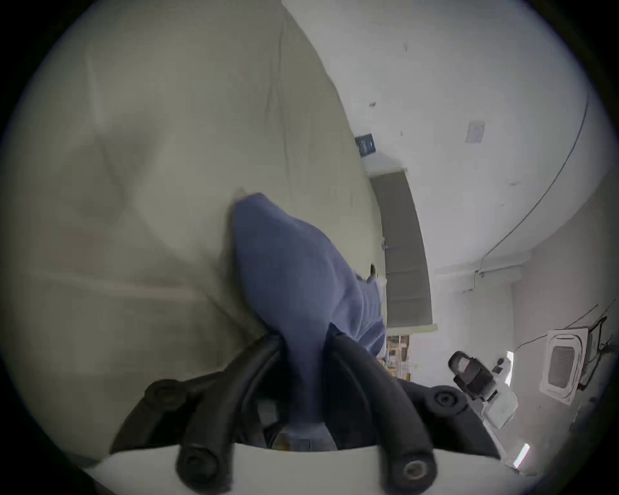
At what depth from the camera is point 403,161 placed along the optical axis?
1251 millimetres

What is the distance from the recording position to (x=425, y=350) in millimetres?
4080

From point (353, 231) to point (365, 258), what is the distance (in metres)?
0.162

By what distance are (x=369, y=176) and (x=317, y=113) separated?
121.7cm

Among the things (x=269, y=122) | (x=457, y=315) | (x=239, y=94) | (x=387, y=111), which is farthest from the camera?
(x=457, y=315)

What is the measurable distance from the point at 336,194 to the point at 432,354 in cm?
592.8

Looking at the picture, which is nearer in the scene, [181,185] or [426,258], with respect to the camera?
[181,185]

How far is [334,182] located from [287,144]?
174 millimetres

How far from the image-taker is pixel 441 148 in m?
1.045

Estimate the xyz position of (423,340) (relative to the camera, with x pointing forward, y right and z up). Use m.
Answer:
(4.231, 3.322, -2.708)

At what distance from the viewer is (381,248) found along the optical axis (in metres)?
1.005

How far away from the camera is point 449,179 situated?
1337 mm

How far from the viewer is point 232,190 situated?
0.102 meters

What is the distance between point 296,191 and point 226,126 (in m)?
0.098

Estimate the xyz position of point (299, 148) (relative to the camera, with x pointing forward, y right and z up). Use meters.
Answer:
(0.196, -0.012, 0.118)

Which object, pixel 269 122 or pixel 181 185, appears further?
pixel 269 122

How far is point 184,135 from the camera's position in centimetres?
6.7

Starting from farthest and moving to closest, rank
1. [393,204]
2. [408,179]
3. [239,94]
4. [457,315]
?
[457,315]
[408,179]
[393,204]
[239,94]

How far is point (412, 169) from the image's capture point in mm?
1318

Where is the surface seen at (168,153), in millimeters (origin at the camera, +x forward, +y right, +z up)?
(61, -66, 44)

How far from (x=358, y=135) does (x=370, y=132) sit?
86mm

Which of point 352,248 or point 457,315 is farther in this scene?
point 457,315

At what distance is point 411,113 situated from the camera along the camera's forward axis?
0.844m
